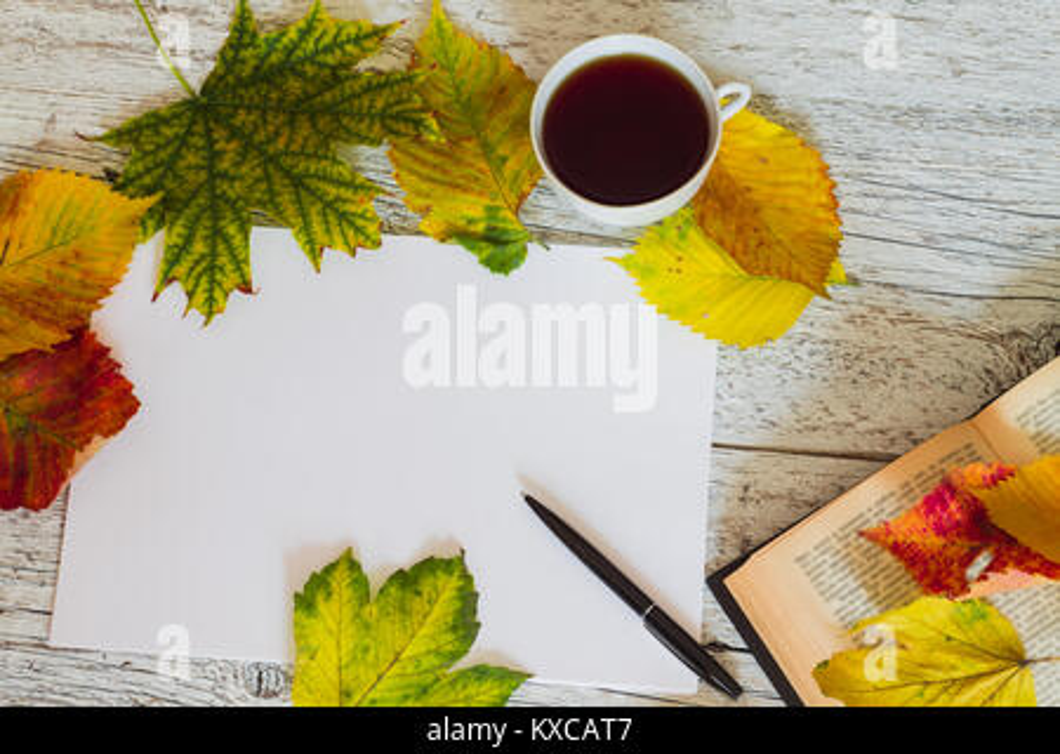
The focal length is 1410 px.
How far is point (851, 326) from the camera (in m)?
0.667
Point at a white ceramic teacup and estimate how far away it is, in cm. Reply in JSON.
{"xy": [679, 67], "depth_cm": 62.8}
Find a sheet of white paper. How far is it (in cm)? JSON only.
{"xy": [392, 458], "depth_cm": 67.2}
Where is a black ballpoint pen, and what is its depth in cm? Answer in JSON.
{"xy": [639, 604], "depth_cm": 64.9}
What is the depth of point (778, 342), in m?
0.667
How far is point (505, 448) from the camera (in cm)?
66.9
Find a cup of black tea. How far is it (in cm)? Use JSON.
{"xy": [630, 128], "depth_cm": 63.5}
